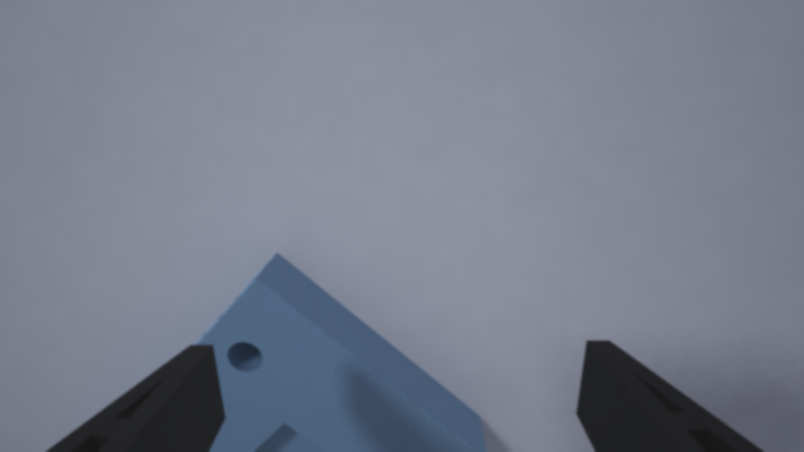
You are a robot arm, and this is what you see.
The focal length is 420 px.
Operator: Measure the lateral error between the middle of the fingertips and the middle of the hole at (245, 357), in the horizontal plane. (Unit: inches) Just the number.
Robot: 2.0
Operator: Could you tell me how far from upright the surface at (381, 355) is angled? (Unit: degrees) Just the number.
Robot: 0
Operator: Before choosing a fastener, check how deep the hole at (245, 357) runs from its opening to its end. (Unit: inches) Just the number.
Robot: 0.4
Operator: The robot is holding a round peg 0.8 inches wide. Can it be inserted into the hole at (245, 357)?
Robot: No
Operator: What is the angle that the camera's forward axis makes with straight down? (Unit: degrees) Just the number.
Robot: 19
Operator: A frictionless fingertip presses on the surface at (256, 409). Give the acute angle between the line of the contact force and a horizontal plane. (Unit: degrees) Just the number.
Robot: 90
